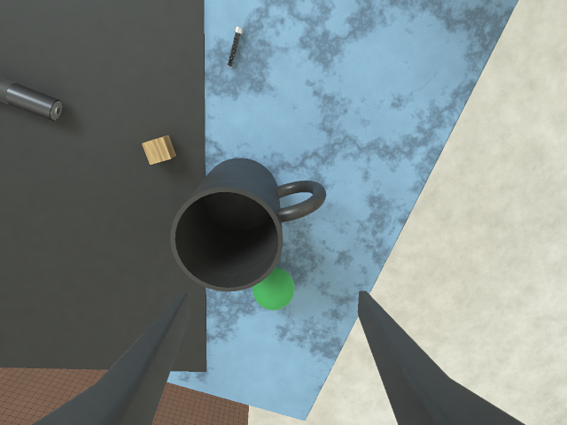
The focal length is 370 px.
Is the gripper to the left of the battery at x=29, y=100 in the image? -> No.
Shift needed to aim at the cube at x=159, y=150, excluding any forward motion in metres? Digits only. Count left and down as positive. -> +0.096, -0.031
From what the wrist cam shows, up or down to be dead-on the bolt at x=235, y=44? -> up
I'm the arm. In my wrist camera, how far is the battery at x=29, y=100 above or below where I'm pointing in metres? Digits only. Count down as positive. -> -0.071
